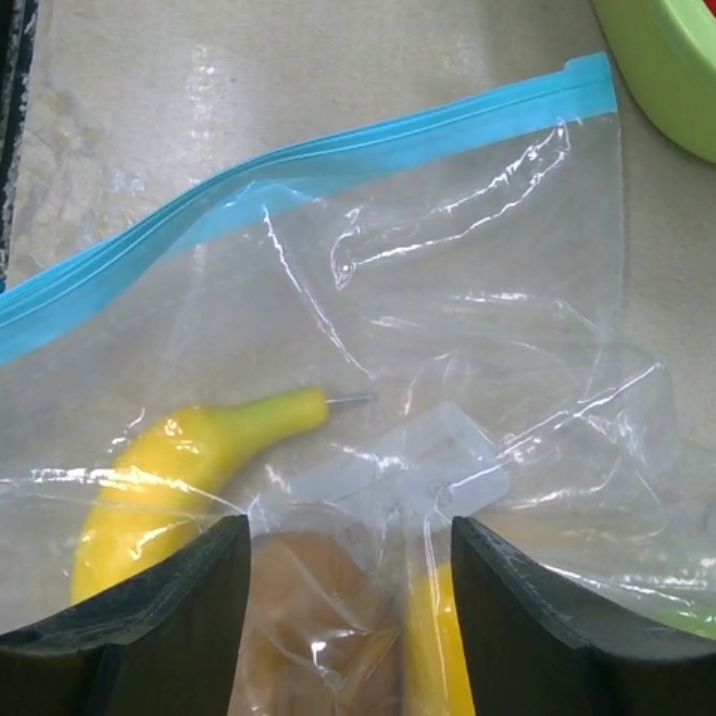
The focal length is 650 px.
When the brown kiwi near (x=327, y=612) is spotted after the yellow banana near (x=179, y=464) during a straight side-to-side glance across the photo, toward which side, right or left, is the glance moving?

right

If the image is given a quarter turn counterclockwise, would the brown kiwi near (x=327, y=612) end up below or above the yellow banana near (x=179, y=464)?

above

